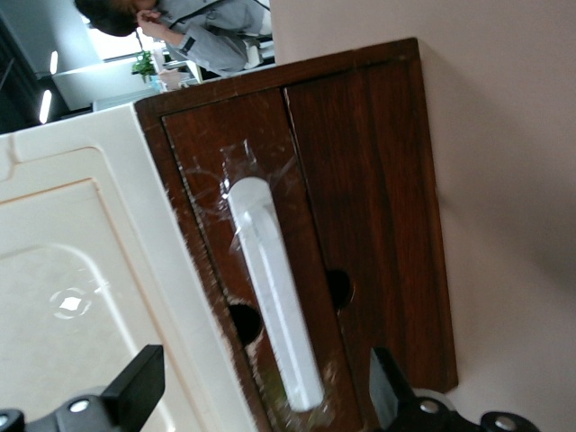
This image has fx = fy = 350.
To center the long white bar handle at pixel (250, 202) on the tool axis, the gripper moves 2 cm to the left and 5 cm up.
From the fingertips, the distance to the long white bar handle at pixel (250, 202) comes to 11 cm.
